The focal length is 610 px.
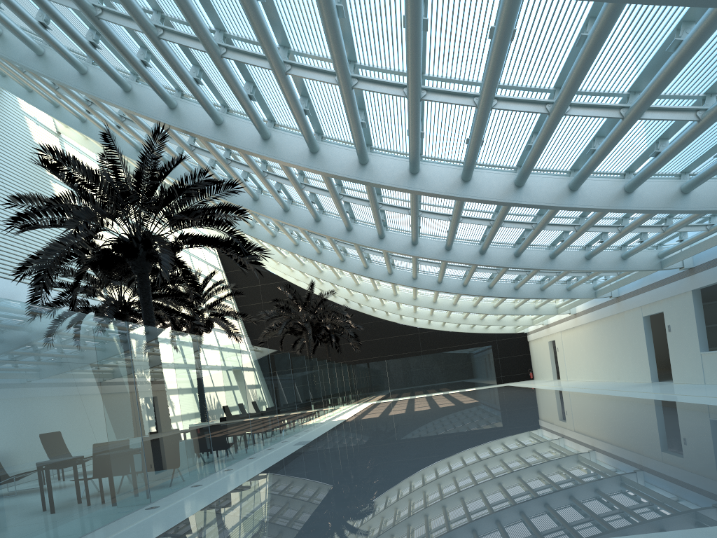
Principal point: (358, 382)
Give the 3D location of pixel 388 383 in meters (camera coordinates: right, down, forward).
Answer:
(1.99, 0.06, 40.89)

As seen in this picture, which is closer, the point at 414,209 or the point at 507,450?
the point at 507,450

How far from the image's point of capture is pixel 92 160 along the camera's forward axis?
88.7ft

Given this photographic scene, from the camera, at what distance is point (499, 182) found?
1105 cm

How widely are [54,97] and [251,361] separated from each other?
30.1 ft

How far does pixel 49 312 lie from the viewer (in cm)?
693

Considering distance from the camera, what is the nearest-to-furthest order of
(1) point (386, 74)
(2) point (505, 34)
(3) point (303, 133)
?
(2) point (505, 34), (1) point (386, 74), (3) point (303, 133)

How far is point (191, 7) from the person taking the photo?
7.41m

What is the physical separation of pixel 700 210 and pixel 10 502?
11349 millimetres

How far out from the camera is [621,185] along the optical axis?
10.9 m

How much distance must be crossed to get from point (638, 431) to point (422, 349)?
107ft

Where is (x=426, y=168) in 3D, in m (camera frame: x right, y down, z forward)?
(1.25, -3.92, 11.17)

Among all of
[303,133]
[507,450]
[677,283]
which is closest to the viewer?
[507,450]

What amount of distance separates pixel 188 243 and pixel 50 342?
5.74 metres

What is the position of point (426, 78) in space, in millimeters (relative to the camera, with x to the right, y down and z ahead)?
(929, -4134, 8310)

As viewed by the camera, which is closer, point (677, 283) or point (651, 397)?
point (651, 397)

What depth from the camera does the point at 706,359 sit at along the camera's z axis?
653 inches

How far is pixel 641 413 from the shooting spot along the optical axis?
479 inches

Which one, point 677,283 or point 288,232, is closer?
point 677,283

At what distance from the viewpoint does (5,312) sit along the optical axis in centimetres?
618

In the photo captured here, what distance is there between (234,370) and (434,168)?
20.0 feet

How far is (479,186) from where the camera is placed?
36.4ft

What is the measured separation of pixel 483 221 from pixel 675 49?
765 cm
